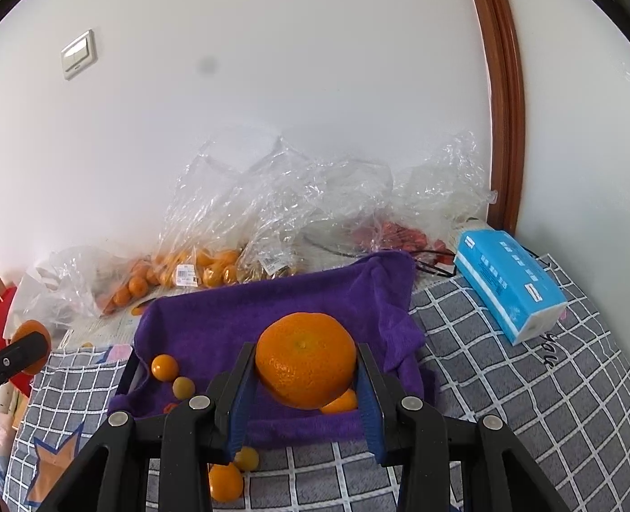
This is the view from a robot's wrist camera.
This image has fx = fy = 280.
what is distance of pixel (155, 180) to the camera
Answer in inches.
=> ~17.5 in
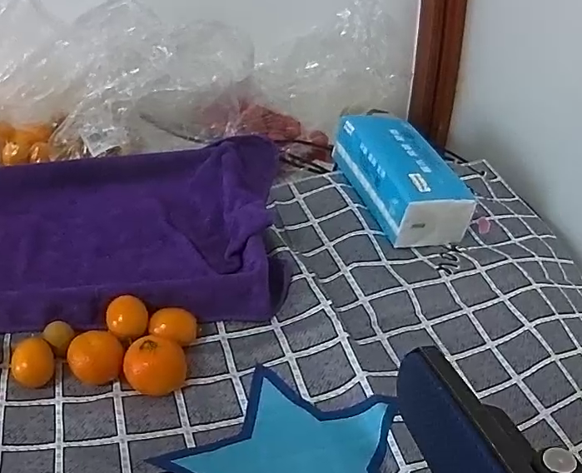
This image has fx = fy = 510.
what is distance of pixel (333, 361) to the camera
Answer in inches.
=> ~14.4 in
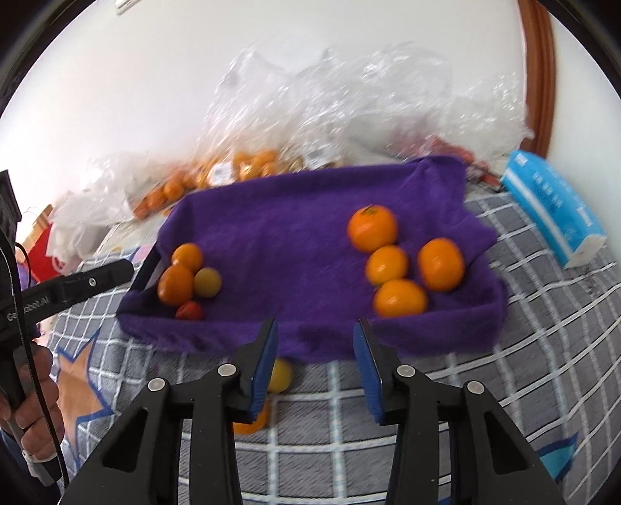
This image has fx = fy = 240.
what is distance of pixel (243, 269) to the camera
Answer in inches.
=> ~8.9 in
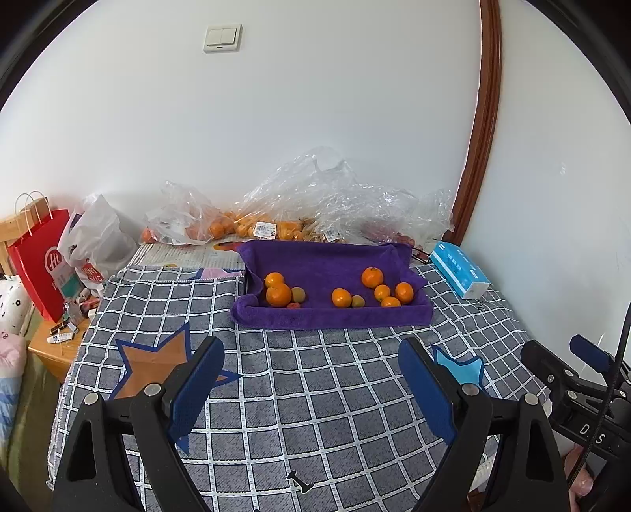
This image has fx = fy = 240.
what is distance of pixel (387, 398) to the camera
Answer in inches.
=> ~10.8 in
